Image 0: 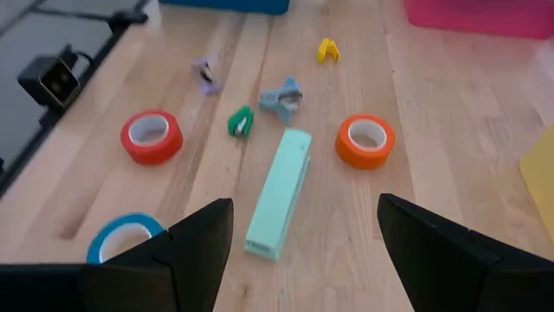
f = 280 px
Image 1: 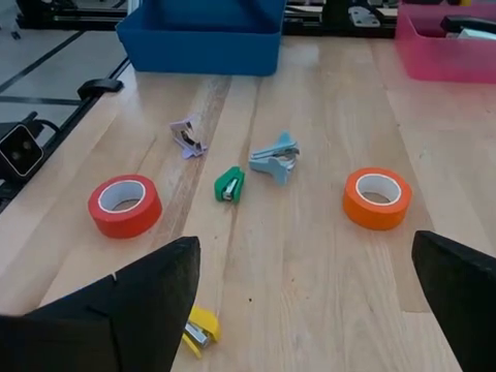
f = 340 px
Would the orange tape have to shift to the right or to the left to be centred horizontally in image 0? left
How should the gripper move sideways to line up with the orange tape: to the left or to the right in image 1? right
